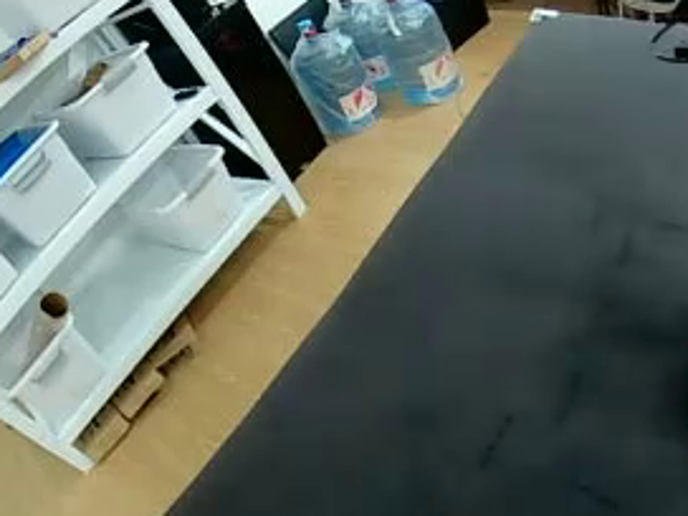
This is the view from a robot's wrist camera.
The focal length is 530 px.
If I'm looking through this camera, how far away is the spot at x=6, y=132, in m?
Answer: It's about 1.404 m away.
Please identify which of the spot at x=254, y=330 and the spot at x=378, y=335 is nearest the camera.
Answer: The spot at x=378, y=335 is the nearer one.
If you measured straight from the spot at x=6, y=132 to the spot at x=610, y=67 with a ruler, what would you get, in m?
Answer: Approximately 1.603 m.
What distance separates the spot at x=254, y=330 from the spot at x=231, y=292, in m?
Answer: Looks like 0.213 m.
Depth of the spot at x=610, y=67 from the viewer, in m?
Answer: Estimated at 0.570 m.
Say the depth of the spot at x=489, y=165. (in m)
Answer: Depth: 0.516 m.
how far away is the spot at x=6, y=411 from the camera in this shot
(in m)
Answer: That's 1.158 m.
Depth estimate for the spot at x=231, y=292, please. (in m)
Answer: Close to 1.684 m.
